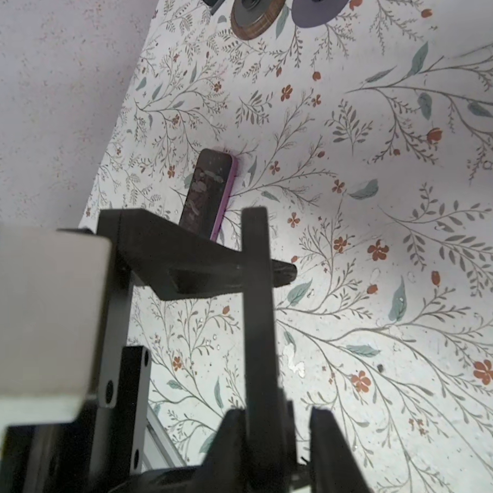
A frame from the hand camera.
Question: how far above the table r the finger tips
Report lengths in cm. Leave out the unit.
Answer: 19.5

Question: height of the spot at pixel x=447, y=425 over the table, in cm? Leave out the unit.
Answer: 0.0

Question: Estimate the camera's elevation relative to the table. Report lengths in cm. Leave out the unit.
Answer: 27.5

